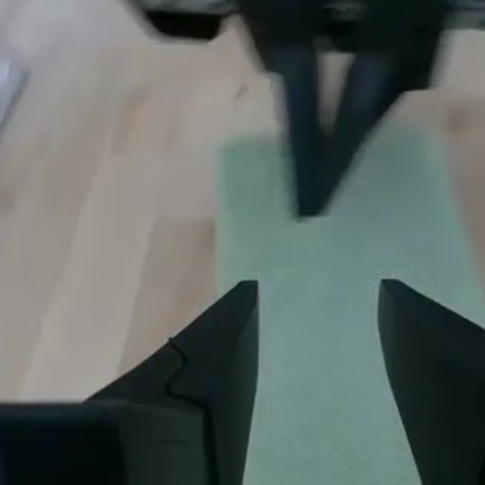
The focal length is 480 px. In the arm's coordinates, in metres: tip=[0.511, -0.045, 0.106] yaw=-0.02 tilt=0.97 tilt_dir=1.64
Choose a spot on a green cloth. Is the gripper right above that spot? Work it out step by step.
Green cloth: pixel (327, 437)
Spot straight below the gripper: (338, 416)
Error right in the picture ≈ -0.005 m
Error up in the picture ≈ -0.008 m
Picture right, in the arm's axes = (cos(yaw), sin(yaw)) = (cos(-0.02), sin(-0.02)) = (1.000, -0.020)
Picture up, in the arm's axes = (-sin(yaw), cos(yaw)) = (0.020, 1.000)
Move = error right × picture right + error up × picture up = -0.005 × (1.000, -0.020) + (-0.008) × (0.020, 1.000) = (-0.005, -0.008) m
Goal = tip + move = (0.511, -0.045) + (-0.005, -0.008) = (0.506, -0.053) m
Length of the move = √((-0.005)² + (-0.008)²) = 0.009 m
Lined up (within 0.02 m)? 0.009 < 0.02, so yes
